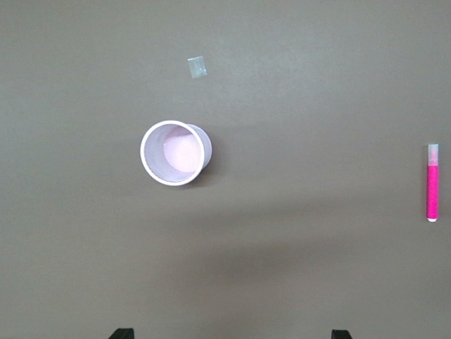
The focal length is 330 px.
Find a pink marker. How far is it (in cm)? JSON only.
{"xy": [433, 148], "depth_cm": 54.6}
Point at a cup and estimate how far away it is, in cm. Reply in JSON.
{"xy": [176, 148], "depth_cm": 55.1}
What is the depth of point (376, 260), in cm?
59.6
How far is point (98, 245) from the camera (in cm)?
60.0
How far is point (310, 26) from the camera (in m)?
0.511
